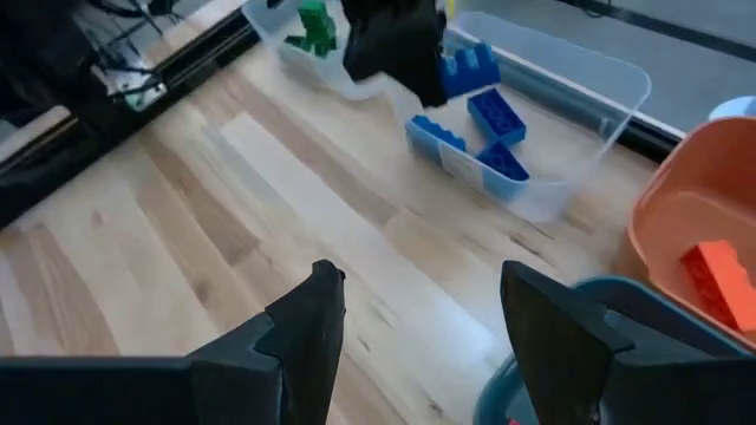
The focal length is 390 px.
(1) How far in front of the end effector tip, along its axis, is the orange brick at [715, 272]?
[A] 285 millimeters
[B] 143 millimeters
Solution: [B]
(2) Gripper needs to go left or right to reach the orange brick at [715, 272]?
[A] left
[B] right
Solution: [B]
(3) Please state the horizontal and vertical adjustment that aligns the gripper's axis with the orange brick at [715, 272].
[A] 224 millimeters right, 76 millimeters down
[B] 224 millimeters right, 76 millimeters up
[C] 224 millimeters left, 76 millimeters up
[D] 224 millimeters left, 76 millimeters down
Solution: [A]
